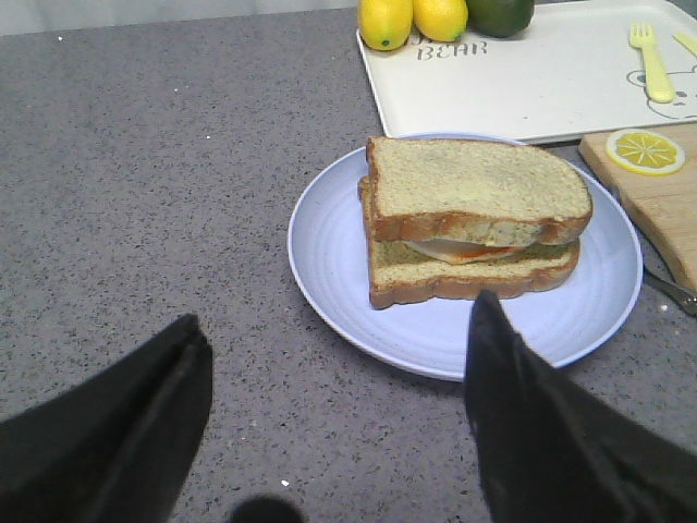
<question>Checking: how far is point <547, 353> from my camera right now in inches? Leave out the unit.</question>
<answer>12.2</answer>
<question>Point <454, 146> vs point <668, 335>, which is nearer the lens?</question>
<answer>point <668, 335></answer>
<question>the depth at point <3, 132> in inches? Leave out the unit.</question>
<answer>20.6</answer>
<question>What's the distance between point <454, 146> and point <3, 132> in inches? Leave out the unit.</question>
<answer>17.2</answer>
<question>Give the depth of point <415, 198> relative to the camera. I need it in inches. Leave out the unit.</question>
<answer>12.8</answer>
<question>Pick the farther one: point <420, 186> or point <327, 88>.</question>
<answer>point <327, 88></answer>
